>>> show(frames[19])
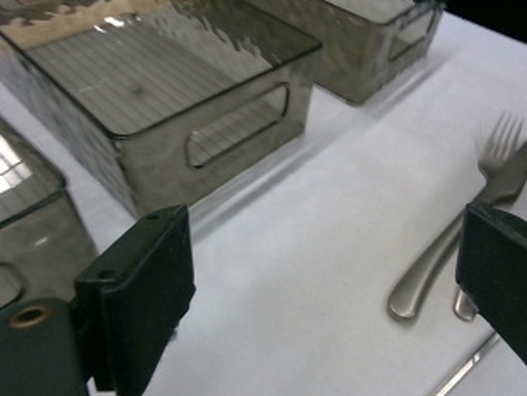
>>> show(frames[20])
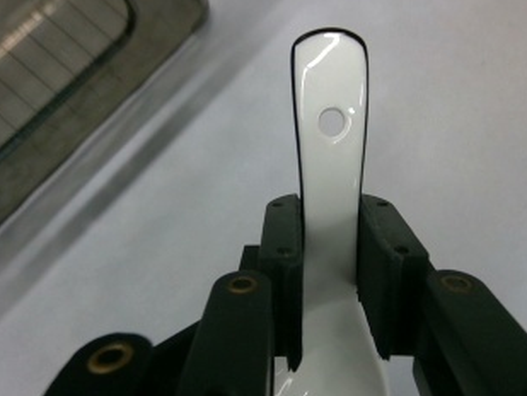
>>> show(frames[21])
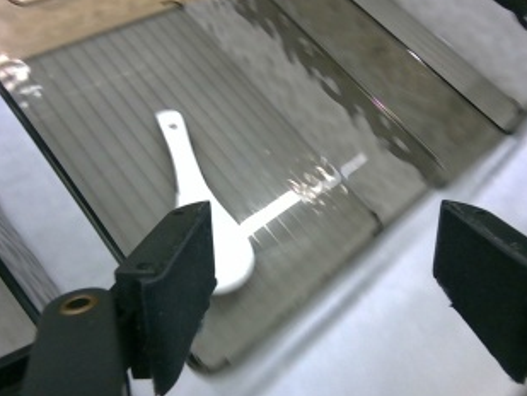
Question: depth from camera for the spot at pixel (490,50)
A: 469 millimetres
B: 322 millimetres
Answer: B

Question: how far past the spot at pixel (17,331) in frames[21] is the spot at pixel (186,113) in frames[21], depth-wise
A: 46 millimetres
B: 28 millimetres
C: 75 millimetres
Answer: C

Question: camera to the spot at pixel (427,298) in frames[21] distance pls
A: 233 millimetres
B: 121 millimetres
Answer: A

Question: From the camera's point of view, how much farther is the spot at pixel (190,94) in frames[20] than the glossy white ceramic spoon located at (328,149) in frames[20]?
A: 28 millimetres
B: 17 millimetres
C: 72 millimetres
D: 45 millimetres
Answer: C

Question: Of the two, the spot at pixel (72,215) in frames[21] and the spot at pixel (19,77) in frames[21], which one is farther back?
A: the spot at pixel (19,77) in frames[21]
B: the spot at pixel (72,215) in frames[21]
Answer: A

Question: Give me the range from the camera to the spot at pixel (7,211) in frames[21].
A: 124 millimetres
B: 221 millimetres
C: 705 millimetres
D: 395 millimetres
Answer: B

